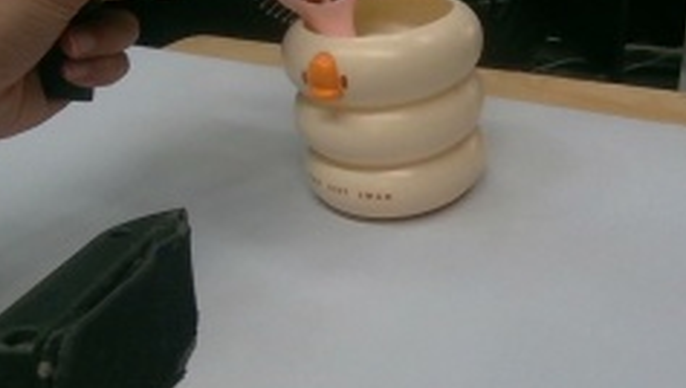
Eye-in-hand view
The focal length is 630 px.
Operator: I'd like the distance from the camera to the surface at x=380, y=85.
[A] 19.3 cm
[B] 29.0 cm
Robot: B
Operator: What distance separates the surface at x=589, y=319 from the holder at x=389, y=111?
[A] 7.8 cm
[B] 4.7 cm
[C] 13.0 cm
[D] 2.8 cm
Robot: C
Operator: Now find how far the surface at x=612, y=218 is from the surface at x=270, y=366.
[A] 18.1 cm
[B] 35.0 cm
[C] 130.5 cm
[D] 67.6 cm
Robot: A
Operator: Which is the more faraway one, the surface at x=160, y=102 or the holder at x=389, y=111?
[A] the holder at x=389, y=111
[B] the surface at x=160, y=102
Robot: B
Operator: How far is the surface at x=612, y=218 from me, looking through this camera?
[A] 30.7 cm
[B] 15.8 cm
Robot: A
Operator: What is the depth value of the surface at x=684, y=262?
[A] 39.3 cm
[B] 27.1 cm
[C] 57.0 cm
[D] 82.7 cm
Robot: B
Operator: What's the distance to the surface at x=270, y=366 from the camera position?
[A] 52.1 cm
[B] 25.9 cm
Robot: B
